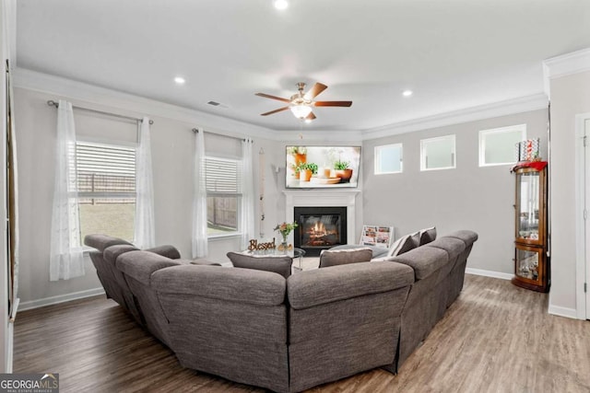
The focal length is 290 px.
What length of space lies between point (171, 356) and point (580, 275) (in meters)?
4.10

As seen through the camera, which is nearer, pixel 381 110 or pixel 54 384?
pixel 54 384

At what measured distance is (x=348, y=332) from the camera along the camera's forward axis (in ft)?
6.25

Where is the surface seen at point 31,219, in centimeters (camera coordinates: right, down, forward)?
(-309, 27, 338)

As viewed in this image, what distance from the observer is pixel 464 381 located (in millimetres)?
2023

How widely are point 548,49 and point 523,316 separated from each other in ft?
9.14

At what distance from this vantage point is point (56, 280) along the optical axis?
3.49 m

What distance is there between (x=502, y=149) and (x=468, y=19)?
3.00 m

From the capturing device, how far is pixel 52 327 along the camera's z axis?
288cm

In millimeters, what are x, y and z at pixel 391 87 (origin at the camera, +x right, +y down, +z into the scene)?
(1298, -1465, 3881)

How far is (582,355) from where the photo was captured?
2340mm

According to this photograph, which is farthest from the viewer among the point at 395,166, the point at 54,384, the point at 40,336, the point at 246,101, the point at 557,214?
the point at 395,166

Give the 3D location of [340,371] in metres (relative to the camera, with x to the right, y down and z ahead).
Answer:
(0.31, 1.19, 1.95)

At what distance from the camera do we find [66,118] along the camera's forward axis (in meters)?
3.54

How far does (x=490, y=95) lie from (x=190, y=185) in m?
4.81

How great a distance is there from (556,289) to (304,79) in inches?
146

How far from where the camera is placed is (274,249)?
4.40 metres

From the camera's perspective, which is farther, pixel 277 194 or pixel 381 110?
pixel 277 194

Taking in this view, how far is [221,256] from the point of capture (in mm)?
5387

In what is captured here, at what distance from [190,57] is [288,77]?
1.13 m

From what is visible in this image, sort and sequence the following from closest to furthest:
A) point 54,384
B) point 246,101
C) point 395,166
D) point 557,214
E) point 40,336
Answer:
point 54,384 → point 40,336 → point 557,214 → point 246,101 → point 395,166

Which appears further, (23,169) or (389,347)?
(23,169)

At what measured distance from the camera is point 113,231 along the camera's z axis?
4.04 metres
